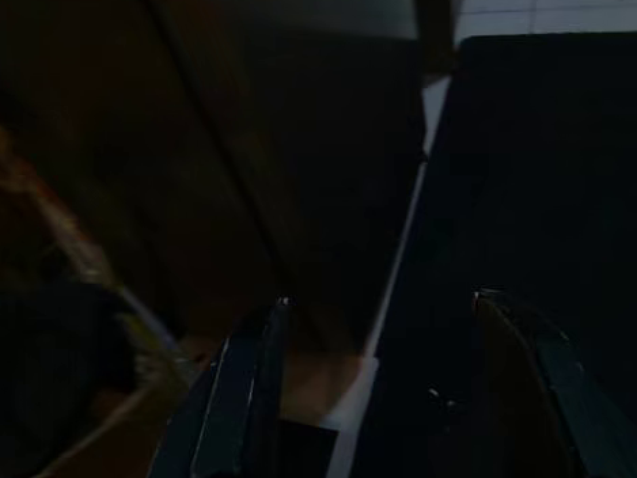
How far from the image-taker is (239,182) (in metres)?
0.54

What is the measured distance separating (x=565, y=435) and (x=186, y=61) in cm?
43.0

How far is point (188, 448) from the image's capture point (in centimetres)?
7.3

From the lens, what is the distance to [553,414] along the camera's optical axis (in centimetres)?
7.4

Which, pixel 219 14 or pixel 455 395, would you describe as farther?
pixel 455 395

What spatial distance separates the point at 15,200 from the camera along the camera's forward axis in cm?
49.6

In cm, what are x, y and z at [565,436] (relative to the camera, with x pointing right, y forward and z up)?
(3.2, 7.1, -2.6)

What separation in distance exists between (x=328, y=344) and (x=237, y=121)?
40.4 centimetres

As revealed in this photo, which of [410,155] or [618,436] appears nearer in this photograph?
[618,436]

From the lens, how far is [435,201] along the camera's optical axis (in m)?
0.98

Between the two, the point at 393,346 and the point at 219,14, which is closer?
the point at 219,14

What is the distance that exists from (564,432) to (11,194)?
0.52 meters

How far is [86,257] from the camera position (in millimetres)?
419

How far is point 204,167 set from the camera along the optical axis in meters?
0.54

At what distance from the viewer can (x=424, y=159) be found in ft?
3.42

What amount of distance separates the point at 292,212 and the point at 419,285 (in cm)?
39.1

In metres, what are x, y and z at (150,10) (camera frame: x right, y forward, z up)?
(-0.124, 0.414, 0.169)

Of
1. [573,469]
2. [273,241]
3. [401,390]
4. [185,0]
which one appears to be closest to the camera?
[573,469]

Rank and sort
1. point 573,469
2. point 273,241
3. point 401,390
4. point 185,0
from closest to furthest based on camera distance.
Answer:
1. point 573,469
2. point 185,0
3. point 273,241
4. point 401,390

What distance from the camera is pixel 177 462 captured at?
0.235 feet

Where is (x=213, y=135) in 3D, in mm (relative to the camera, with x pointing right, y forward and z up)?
(-93, 499, 93)

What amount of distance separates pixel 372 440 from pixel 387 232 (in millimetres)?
312
